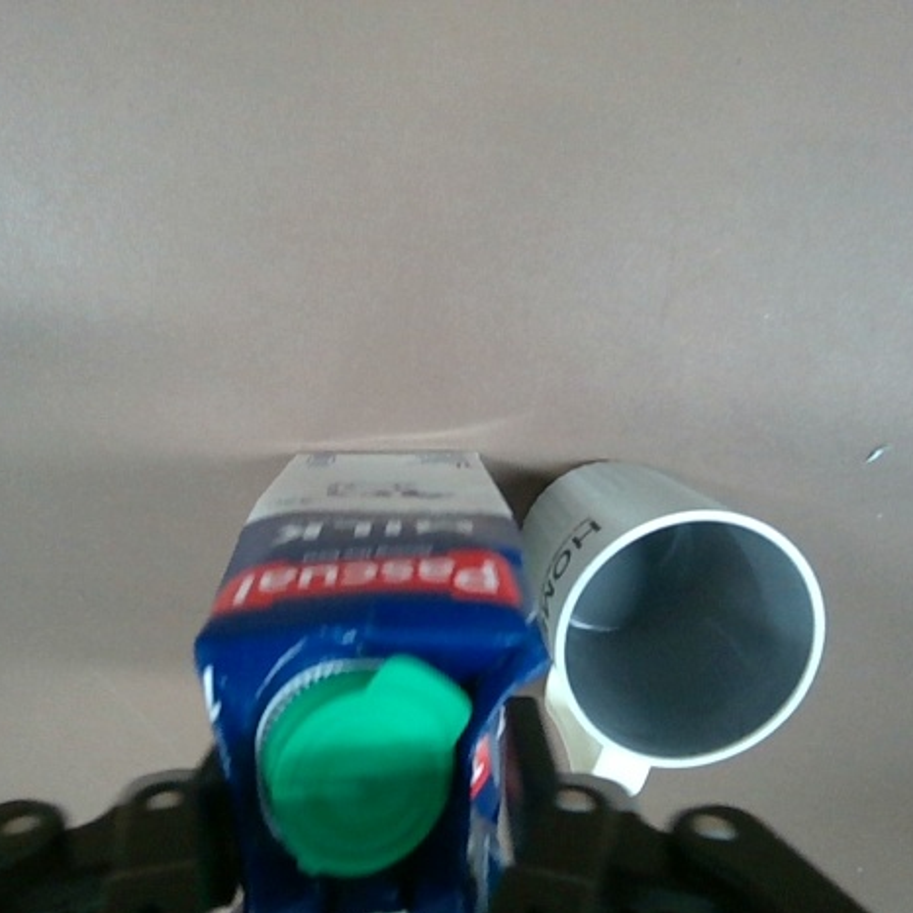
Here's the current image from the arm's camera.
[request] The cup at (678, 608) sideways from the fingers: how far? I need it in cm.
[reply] Estimate: 10.6 cm right.
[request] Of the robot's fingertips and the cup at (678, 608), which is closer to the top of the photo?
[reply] The cup at (678, 608) is closer to the top edge than the robot's fingertips.
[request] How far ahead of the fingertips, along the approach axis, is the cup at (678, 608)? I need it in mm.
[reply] About 136 mm, forward only.
